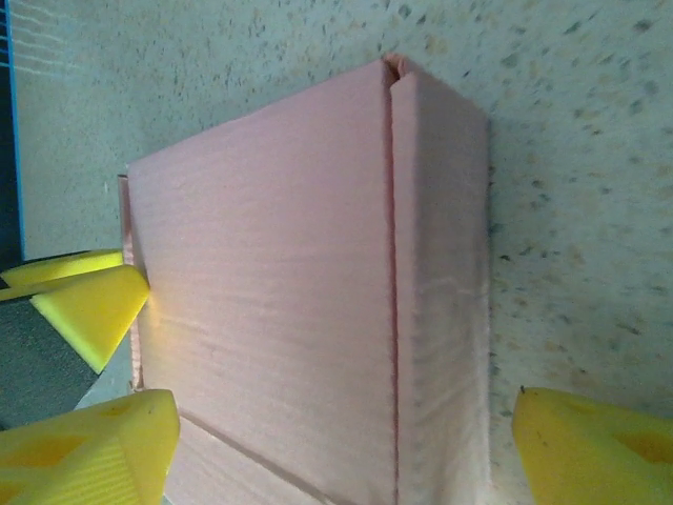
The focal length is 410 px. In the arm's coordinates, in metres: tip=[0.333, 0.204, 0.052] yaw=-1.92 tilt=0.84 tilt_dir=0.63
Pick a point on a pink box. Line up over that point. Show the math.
Pink box: at (305, 237)
Going straight down, the gripper lands at: (345, 409)
Offset right in the picture ≈ -0.012 m
Offset up in the picture ≈ 0.039 m
Picture right, in the arm's axes = (cos(yaw), sin(yaw)) = (cos(-1.92), sin(-1.92)) = (-0.342, -0.940)
Picture up, in the arm's axes = (-sin(yaw), cos(yaw)) = (0.940, -0.342)
Move = offset right · picture right + offset up · picture up = -0.012 · (-0.342, -0.940) + 0.039 · (0.940, -0.342) = (0.041, -0.002) m
New position = tip + move = (0.333, 0.204) + (0.041, -0.002) = (0.374, 0.202) m
Length of the move = √(0.041² + (-0.002)²) = 0.041 m
Lined up already (within 0.02 m)? 0.041 ≥ 0.02, so no
